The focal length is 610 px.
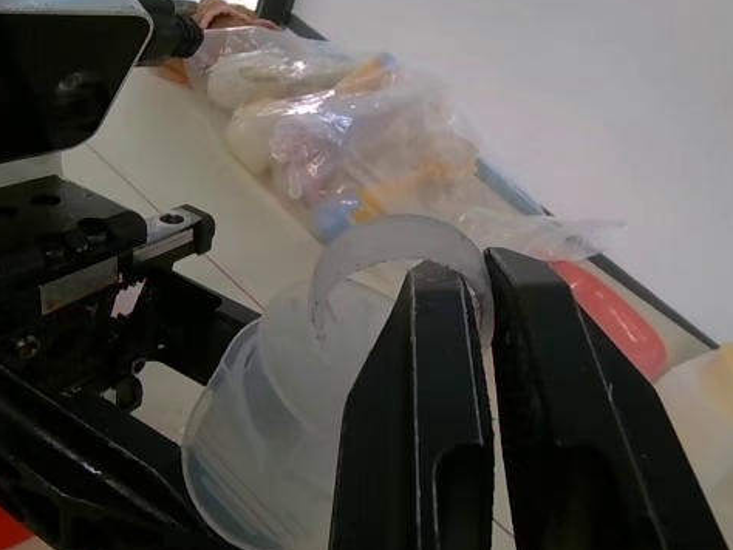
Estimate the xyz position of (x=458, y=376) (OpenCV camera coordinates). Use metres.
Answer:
(0.010, 0.011, 0.065)

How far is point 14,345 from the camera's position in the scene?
12.6 centimetres

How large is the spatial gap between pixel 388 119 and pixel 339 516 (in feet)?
1.720

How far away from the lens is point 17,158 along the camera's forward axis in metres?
0.128

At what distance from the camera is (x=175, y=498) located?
0.329 ft

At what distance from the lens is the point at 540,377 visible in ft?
0.212

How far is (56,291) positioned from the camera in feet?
0.422

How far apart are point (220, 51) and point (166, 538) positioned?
19.76 inches

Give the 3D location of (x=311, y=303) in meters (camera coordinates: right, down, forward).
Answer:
(-0.009, 0.005, 0.099)

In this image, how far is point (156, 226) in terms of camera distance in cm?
16.0

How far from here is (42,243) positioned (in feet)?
0.412

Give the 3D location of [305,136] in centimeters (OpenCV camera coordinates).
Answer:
(-5.0, -11.3, 49.8)

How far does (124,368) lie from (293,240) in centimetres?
31.1

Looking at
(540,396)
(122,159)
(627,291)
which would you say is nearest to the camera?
(540,396)

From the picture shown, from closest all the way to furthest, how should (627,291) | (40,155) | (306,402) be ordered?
1. (306,402)
2. (40,155)
3. (627,291)

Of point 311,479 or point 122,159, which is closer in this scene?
point 311,479

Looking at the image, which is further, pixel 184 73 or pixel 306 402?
pixel 184 73

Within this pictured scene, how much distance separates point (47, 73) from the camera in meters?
0.110

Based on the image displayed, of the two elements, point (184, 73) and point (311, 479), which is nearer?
point (311, 479)

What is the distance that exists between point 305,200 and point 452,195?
144mm

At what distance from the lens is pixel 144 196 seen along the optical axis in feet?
1.477

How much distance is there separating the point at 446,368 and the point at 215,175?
0.462 metres

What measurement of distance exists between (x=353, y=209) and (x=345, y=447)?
42.0 cm
